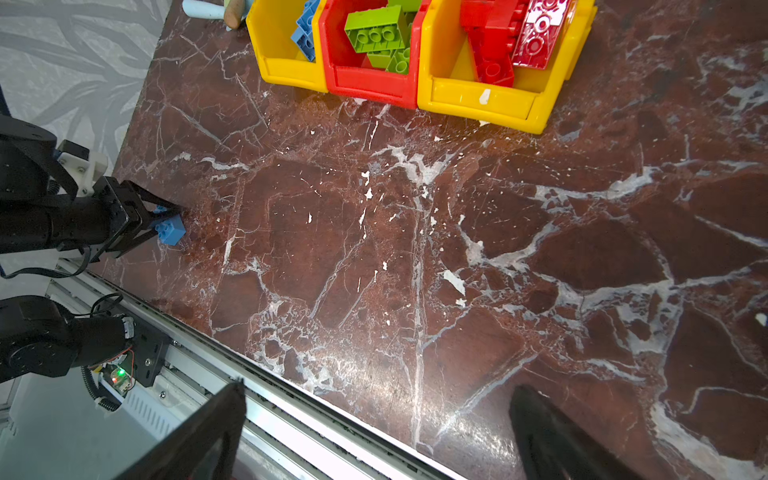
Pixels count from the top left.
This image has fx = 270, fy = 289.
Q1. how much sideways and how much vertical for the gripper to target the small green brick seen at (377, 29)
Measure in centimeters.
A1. Right by 0.8 centimeters; up by 14.9 centimeters.

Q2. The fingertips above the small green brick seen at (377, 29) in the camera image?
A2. No.

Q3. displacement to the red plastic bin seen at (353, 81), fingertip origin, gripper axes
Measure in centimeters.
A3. Left by 2.0 centimeters; up by 10.2 centimeters; forward by 28.9 centimeters.

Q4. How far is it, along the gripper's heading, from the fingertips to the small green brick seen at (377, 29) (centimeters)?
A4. ~29.5 centimeters.

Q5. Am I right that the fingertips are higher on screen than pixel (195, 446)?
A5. Yes.

